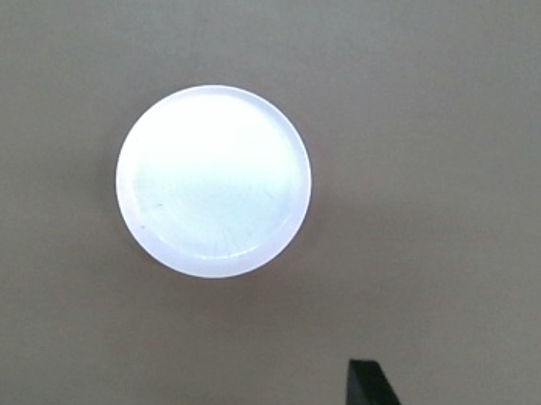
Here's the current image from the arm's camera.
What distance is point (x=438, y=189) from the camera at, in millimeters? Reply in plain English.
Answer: Along the camera's viewing axis, point (x=438, y=189) is 601 millimeters out.
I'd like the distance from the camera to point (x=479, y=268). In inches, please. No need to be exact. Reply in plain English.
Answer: Seen from the camera, point (x=479, y=268) lies at a depth of 24 inches.
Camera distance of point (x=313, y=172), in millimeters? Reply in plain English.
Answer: The estimated depth of point (x=313, y=172) from the camera is 590 millimeters.
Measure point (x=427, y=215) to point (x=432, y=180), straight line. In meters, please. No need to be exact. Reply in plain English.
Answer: As the crow flies, point (x=427, y=215) to point (x=432, y=180) is 0.04 meters.
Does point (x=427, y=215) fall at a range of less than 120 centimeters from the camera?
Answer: Yes
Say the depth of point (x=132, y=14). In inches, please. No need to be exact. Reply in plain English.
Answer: Point (x=132, y=14) lies at roughly 22 inches from the camera.
